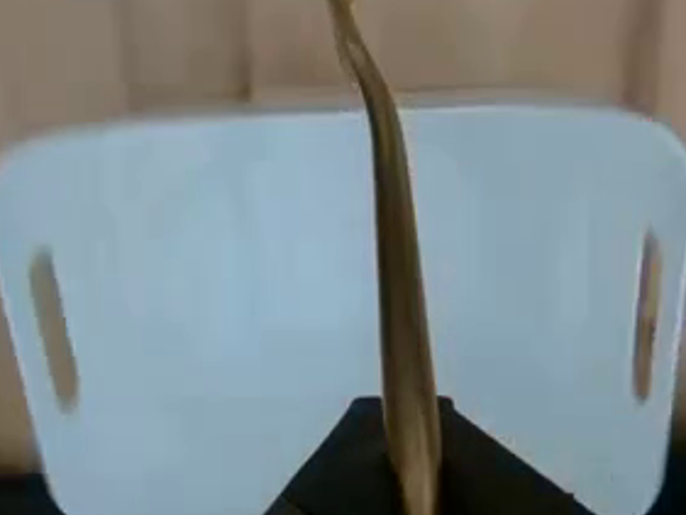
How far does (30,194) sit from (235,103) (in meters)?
0.089

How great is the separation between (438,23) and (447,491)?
0.711 feet

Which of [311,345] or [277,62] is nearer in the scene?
[277,62]

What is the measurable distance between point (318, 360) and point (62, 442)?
0.105m

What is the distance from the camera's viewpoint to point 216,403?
0.316m

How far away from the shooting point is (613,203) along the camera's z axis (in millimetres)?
291

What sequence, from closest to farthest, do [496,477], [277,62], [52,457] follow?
[496,477] → [52,457] → [277,62]

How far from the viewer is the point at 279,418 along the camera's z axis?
31.5 centimetres

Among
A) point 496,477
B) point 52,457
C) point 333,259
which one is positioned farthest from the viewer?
point 333,259

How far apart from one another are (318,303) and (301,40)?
9.9 centimetres

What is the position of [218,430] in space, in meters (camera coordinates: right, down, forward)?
(-0.049, 0.068, 0.306)

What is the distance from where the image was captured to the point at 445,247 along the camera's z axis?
29.9 centimetres

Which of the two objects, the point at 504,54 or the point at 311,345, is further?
the point at 311,345

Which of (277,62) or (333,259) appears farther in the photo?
(333,259)

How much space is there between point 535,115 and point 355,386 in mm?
141

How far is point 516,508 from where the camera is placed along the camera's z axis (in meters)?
0.072

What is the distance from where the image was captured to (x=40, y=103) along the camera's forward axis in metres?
0.291

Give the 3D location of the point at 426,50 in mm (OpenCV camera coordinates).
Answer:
(29, -71, 276)

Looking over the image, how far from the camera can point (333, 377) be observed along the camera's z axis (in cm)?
32.1

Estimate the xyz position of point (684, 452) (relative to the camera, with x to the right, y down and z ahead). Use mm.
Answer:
(138, 79, 317)

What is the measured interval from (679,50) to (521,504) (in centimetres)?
23.9

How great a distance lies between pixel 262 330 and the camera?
0.318 metres

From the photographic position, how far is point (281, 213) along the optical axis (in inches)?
11.75
